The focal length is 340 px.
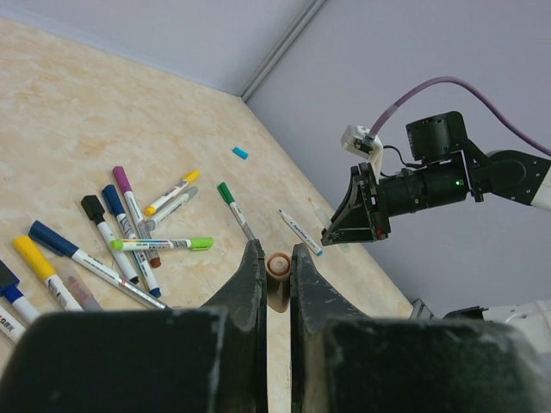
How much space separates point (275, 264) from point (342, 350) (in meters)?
0.085

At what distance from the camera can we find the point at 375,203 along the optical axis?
18.01 inches

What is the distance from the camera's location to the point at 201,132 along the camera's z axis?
0.635 m

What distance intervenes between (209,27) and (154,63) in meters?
0.144

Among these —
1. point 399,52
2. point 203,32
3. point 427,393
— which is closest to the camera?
point 427,393

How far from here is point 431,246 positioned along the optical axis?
786 mm

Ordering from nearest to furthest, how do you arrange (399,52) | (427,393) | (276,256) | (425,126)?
(427,393) → (276,256) → (425,126) → (399,52)

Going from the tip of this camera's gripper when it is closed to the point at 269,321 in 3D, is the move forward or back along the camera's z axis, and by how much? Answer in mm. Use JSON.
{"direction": "back", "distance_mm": 83}

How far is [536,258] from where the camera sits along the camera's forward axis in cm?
69.1

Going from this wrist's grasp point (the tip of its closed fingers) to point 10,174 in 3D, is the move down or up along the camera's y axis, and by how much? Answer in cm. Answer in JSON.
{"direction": "up", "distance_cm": 5.0}

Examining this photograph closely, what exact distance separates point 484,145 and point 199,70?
0.670 meters

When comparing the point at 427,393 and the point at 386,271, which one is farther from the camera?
the point at 386,271

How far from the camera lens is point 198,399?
29mm

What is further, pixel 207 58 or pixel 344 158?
pixel 344 158

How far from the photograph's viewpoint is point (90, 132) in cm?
42.5

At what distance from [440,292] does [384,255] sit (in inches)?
5.95

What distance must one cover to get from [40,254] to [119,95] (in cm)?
34.3

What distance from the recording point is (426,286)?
31.48 inches

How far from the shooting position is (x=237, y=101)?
909 millimetres

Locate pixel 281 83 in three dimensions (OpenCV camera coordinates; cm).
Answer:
(0.6, -34.5, 93.4)

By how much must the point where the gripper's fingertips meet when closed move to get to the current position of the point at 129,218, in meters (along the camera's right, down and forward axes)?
(-0.168, -0.007, 0.223)

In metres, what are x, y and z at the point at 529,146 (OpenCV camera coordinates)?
(0.506, -0.123, 0.676)

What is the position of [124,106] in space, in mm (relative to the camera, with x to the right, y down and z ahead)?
(-241, -156, 517)

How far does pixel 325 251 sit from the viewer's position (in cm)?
64.8

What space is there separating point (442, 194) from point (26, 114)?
1.682ft

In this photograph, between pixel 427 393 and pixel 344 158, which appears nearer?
pixel 427 393

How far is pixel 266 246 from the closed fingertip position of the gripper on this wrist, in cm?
37.5
